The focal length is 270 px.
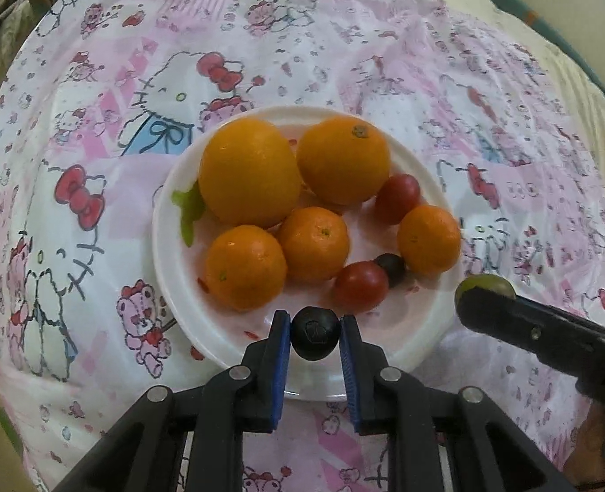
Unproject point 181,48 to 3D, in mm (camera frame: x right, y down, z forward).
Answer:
(-123, -198, 201)

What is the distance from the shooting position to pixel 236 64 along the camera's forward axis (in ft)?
0.672

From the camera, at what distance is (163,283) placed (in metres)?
0.123

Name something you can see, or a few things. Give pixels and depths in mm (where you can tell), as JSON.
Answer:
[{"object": "pink cartoon-print cloth", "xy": [90, 100]}, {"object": "green leaf", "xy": [189, 212], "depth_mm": 151}, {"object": "small dark round fruit", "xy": [315, 332], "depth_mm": 113}, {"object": "white plate", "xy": [165, 243], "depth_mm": 134}]

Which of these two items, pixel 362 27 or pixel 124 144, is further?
pixel 362 27

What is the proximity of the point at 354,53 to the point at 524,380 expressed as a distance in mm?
368

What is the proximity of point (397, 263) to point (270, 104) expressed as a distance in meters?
0.155

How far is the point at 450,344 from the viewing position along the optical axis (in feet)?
0.531

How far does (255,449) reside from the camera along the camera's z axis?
12.3cm

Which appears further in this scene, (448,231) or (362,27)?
(362,27)

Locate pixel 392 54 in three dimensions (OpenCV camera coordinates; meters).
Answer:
(0.108, -0.237, 0.262)

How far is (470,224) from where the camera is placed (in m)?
0.201

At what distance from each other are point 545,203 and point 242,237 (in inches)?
13.11

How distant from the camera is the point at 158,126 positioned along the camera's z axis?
166mm

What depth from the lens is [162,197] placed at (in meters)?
0.141

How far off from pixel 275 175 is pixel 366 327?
10.4cm

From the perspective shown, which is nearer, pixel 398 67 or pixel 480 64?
pixel 398 67

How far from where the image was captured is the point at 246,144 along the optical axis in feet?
0.423
